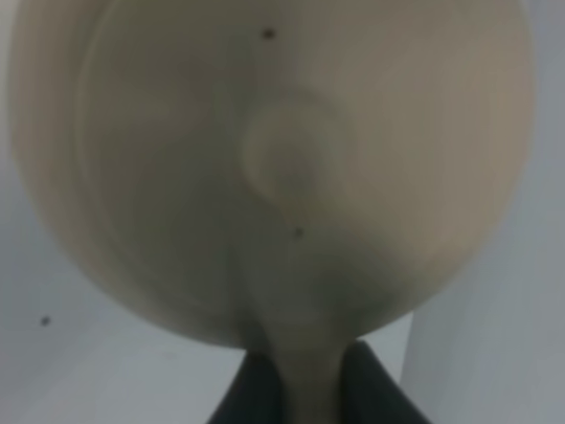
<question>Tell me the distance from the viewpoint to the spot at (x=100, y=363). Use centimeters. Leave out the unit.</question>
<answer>21.9</answer>
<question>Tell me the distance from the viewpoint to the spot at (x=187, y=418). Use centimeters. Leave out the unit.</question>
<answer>26.3</answer>
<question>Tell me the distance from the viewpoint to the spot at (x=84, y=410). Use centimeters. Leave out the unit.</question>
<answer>22.3</answer>
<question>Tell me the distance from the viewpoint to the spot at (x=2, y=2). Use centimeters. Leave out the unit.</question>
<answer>15.0</answer>
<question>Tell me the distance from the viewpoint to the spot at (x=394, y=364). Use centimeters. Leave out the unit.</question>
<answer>39.6</answer>
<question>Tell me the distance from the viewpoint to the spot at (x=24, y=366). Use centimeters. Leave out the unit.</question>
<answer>19.7</answer>
